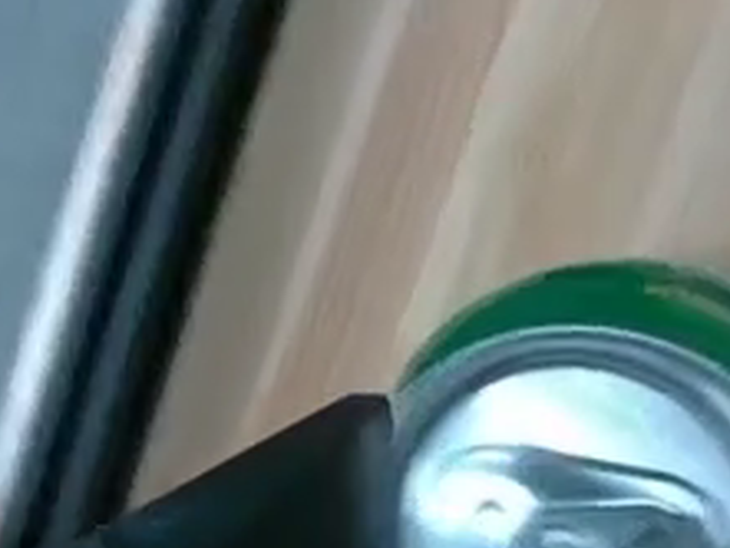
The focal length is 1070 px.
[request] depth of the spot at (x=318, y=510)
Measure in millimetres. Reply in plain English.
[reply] The camera is 90 millimetres from the spot at (x=318, y=510).
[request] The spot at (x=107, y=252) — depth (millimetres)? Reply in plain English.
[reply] 269 millimetres, roughly.
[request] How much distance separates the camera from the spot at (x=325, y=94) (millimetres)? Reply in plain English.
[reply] Looks like 255 millimetres.
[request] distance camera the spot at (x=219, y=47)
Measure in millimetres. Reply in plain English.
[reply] 256 millimetres from the camera.
